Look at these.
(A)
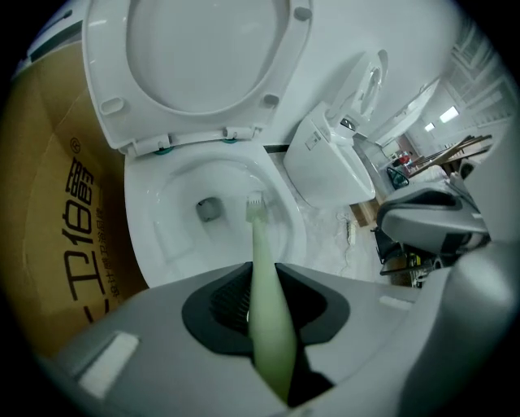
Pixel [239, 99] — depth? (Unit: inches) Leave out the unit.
7.8
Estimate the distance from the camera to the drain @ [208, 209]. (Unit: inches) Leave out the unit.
17.3
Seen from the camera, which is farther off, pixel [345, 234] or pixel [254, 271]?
pixel [345, 234]
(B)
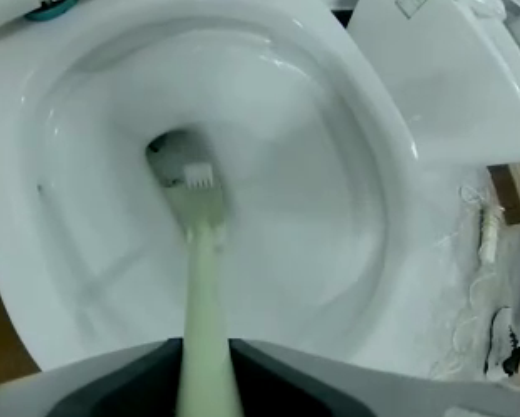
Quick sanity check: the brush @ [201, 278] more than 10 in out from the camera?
no
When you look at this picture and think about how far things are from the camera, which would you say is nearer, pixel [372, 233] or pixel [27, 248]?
pixel [27, 248]
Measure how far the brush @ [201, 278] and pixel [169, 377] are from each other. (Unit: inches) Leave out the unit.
2.4
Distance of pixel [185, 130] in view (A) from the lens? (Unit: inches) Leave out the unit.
8.1
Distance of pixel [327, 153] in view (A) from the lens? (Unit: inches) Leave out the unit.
22.3
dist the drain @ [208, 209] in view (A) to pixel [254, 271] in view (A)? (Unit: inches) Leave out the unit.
15.4
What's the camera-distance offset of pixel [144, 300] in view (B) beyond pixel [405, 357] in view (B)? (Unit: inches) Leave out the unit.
1.2
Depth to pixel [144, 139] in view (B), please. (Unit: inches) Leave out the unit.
11.8
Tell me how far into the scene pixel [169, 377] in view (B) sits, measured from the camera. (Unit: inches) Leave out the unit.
3.3
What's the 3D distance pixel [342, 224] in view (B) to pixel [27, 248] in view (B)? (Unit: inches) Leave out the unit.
10.7
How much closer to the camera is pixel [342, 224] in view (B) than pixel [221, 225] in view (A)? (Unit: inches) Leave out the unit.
5.9
